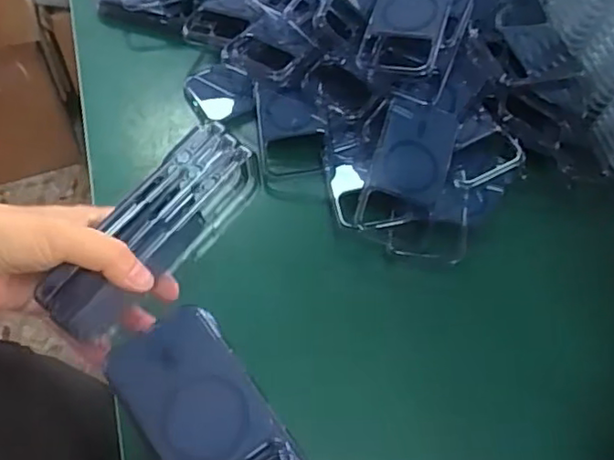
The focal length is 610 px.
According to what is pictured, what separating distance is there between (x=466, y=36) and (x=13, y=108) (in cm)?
96.9

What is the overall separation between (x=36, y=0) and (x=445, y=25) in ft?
2.75

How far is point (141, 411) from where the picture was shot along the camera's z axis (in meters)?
0.37

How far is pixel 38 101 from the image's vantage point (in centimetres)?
123.9

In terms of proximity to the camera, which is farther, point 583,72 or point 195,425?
point 583,72

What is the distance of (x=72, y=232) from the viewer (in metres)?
0.32

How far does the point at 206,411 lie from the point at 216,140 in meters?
0.17

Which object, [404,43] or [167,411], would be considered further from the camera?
[404,43]

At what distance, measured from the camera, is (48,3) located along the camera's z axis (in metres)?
1.11

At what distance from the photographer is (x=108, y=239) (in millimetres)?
329

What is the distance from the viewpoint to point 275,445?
0.36 meters

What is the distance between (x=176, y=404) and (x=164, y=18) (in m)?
0.49

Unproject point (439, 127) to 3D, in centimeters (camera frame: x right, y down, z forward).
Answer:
(13.3, -10.3, 62.0)

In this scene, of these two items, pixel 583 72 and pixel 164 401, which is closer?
pixel 164 401

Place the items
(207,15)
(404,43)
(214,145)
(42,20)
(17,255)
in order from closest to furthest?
(17,255) < (214,145) < (404,43) < (207,15) < (42,20)

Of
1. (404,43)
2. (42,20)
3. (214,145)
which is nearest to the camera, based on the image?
(214,145)

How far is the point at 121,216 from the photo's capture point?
0.35 metres

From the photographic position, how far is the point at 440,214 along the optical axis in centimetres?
61.7

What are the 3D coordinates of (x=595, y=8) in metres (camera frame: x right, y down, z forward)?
(0.310, -0.239, 0.676)

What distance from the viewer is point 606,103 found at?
0.69 m

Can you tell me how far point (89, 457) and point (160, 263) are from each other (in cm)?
12.8

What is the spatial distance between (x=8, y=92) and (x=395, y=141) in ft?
3.06

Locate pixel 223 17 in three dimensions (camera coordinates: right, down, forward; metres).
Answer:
(-0.092, -0.234, 0.675)
